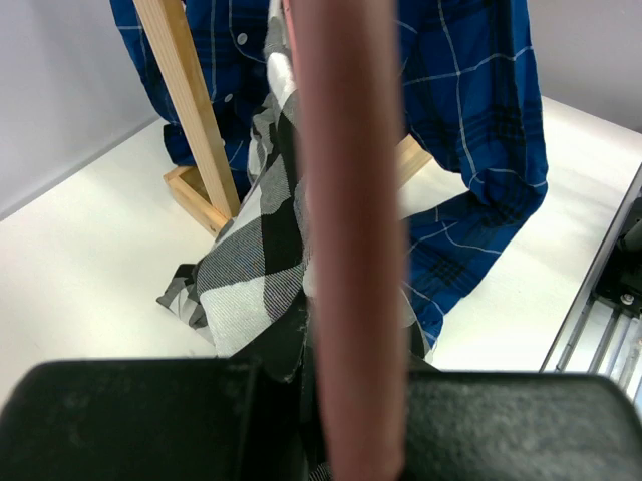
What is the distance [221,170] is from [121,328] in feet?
0.773

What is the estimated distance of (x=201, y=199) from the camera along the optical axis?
20.50 inches

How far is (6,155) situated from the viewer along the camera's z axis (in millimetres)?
565

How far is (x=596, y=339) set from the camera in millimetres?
458

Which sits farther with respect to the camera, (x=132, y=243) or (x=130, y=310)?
(x=132, y=243)

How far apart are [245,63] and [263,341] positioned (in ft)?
1.378

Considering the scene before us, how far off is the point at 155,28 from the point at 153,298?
1.061 feet

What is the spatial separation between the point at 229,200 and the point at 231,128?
0.446ft

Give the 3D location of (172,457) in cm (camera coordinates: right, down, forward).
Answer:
(-1.2, 1.7, 3.0)

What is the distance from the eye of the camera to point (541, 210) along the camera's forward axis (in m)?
0.567

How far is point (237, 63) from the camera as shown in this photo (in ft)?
1.425

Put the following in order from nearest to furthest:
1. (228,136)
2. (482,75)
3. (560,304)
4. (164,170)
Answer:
(482,75) < (560,304) < (228,136) < (164,170)

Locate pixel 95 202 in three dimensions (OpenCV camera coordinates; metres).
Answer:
(-0.351, -0.058, 0.592)

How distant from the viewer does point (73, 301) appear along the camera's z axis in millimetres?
500

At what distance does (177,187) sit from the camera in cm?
53.7

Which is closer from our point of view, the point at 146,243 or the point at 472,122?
the point at 472,122

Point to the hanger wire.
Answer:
(351, 200)

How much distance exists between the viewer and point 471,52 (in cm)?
34.1
